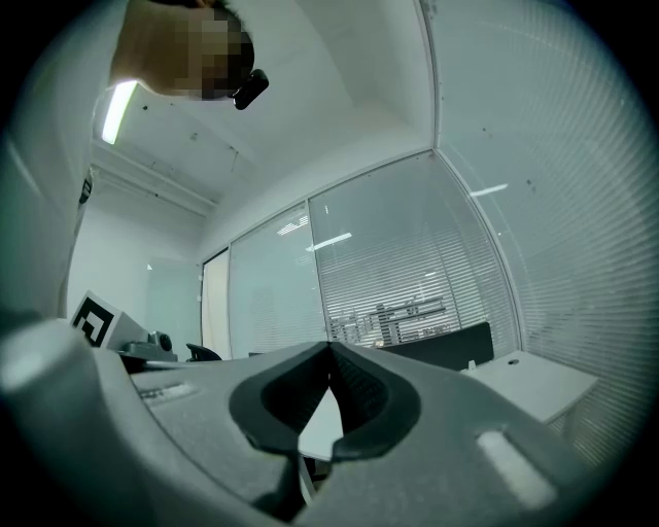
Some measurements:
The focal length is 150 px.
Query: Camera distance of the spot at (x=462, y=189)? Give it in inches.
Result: I'd estimate 35.8 in.
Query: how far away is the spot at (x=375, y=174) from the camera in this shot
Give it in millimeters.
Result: Maybe 1279 mm.
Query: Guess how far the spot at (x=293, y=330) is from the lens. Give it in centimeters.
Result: Looks like 121.5 cm.
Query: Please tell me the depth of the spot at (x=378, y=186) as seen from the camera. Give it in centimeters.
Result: The spot at (x=378, y=186) sits about 123.1 cm away.
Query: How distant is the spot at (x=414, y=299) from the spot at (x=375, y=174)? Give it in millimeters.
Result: Estimated: 1113 mm.
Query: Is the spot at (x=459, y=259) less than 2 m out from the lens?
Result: yes
